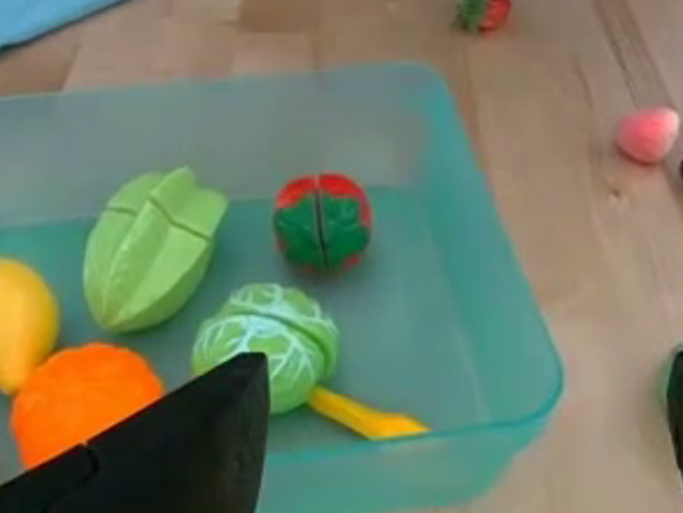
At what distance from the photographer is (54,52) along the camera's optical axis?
459 millimetres

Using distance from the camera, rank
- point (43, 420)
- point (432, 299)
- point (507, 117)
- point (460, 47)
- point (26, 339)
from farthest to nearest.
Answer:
point (460, 47), point (507, 117), point (432, 299), point (26, 339), point (43, 420)

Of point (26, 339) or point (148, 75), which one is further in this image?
point (148, 75)

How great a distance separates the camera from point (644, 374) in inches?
11.98

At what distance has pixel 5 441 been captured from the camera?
285 millimetres

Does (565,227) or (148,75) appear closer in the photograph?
(565,227)

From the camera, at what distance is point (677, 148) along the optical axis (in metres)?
0.40

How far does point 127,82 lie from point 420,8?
7.65 inches

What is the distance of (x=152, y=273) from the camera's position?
0.30m

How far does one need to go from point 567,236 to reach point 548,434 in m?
0.11

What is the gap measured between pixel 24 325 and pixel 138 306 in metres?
0.04

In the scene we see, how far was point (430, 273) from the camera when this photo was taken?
0.34 metres

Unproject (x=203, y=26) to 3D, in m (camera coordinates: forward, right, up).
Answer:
(0.480, -0.086, 0.144)

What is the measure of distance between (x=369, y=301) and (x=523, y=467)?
9.7 centimetres

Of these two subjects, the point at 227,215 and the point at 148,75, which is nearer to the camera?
the point at 227,215

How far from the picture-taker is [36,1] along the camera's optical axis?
0.49 meters

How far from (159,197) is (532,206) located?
7.05 inches

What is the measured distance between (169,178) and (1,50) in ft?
0.69

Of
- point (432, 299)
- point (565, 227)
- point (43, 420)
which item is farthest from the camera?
point (565, 227)

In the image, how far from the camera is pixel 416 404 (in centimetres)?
29.5

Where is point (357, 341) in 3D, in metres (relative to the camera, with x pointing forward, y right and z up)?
(0.317, 0.007, -0.036)

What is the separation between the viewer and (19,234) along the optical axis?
14.17 inches

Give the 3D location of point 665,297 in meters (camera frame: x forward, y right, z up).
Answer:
(0.333, 0.147, -0.018)
